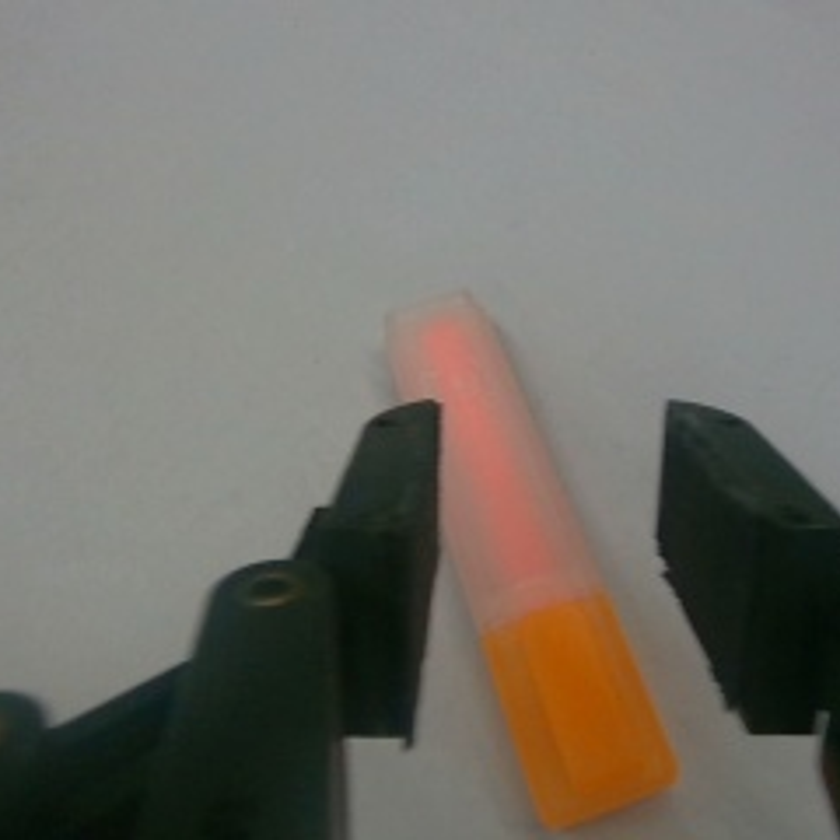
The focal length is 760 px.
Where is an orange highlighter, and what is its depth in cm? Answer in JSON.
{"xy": [596, 757], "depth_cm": 13.2}
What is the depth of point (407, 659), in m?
0.076
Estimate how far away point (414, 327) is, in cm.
18.2
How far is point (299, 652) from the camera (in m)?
0.063
